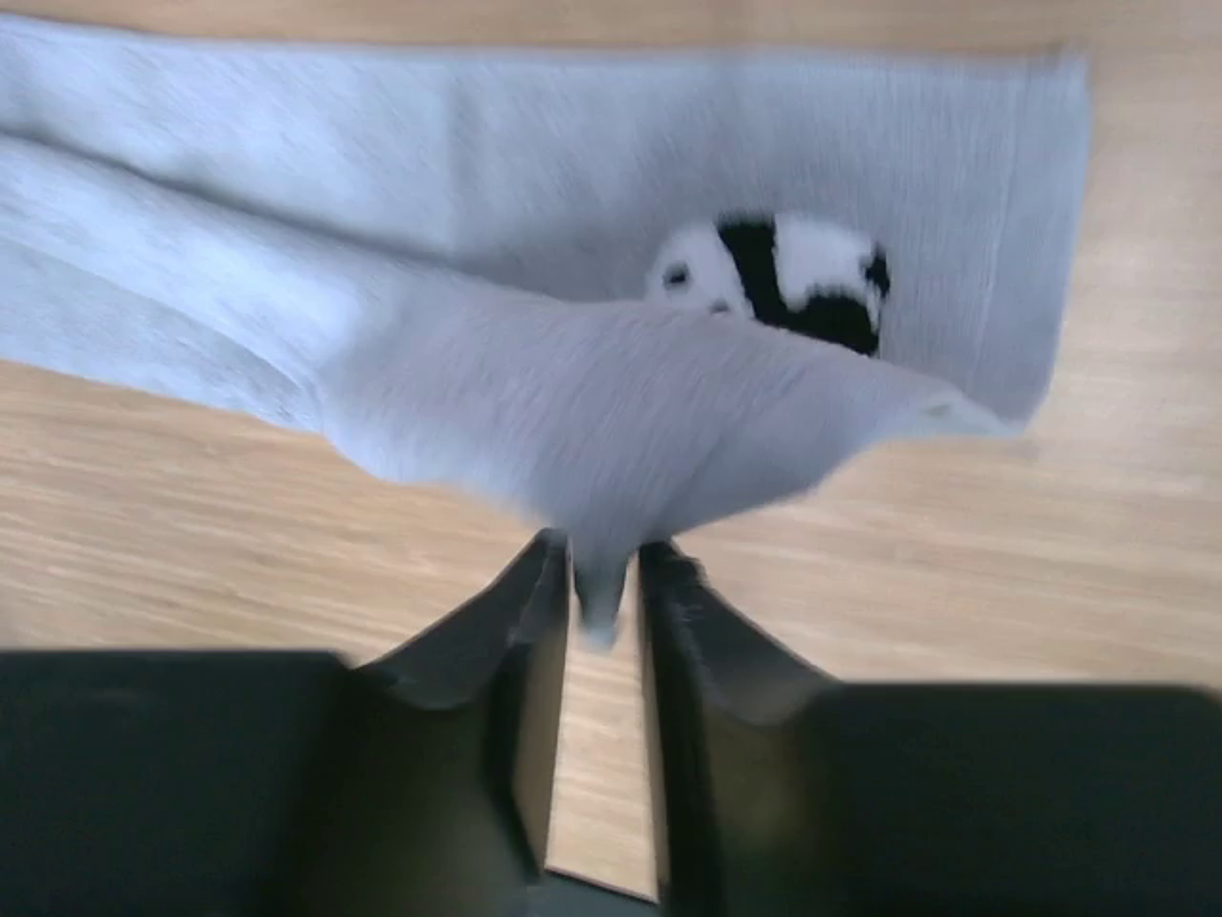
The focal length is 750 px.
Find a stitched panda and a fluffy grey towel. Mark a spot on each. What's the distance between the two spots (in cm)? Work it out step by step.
Stitched panda: at (804, 276), depth ≈ 20.0 cm
Fluffy grey towel: at (249, 228), depth ≈ 24.2 cm
Gap across the image ≈ 17.2 cm
Depth gap = 24.2 − 20.0 = 4.2 cm
Distance = √(gap across the image² + depth gap²) = √(17.2² + 4.2²) = 17.7 cm
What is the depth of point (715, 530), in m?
0.247
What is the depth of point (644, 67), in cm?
19.4
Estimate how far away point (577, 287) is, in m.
0.220
